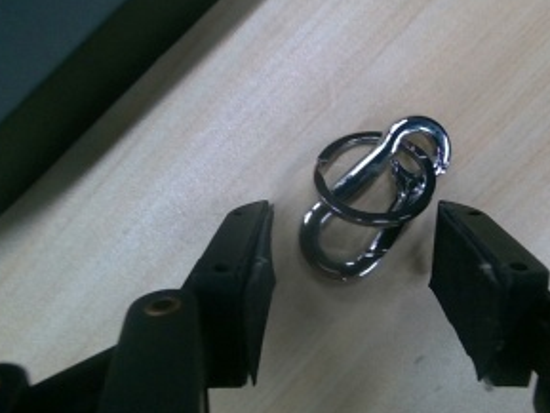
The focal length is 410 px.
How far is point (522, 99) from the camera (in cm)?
11.7
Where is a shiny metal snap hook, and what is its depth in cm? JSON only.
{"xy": [413, 183], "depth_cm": 11.3}
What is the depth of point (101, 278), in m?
0.109
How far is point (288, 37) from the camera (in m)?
0.112
